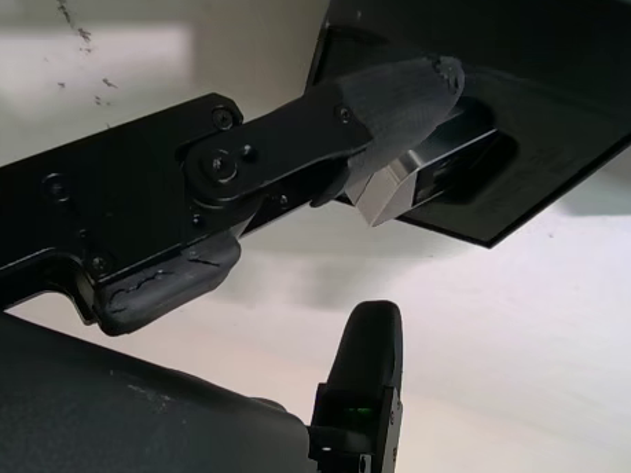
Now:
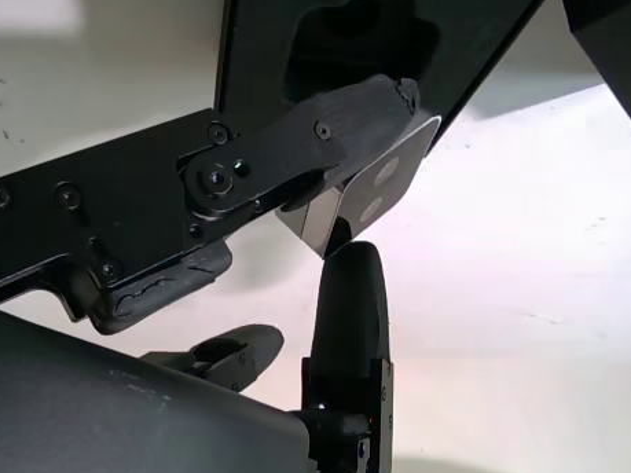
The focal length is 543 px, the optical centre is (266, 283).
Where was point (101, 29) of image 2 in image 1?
[205, 61]
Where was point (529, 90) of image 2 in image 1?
[627, 201]
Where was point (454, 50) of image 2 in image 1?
[531, 165]
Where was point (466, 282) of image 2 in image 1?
[532, 358]
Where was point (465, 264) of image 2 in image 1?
[533, 342]
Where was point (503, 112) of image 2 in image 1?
[595, 214]
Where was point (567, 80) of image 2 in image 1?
out of view
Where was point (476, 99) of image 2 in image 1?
[566, 197]
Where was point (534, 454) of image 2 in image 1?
out of view
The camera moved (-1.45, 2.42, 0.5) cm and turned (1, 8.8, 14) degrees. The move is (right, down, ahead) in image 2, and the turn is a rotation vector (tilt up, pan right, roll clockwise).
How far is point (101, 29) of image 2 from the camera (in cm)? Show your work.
Same point in image 1: (205, 61)
Lens distortion: small
Corrected for the turn = (205, 61) rotated by (-1, -8.8, -14) degrees = (67, 96)
Parallax in y = 96 - 29 = 67 px
Pixels from centre = 96 - 283 = -187 px
Depth = (focal length × move down - pixels from centre × move ahead) / parallax = (543 × 2.42 - (-187) × 0.5) / 67 = (1314.06 - (-93.5)) / 67 = 1407.56 / 67 = 21.0 cm
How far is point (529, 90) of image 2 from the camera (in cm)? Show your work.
Same point in image 1: (627, 201)
Lens distortion: small
Corrected for the turn = (627, 201) rotated by (-1, -8.8, -14) degrees = (491, 149)
Parallax in y = 149 - 90 = 59 px
Pixels from centre = 149 - 283 = -134 px
Depth = (focal length × move down - pixels from centre × move ahead) / parallax = (543 × 2.42 - (-134) × 0.5) / 59 = (1314.06 - (-67)) / 59 = 1381.06 / 59 = 23.4 cm
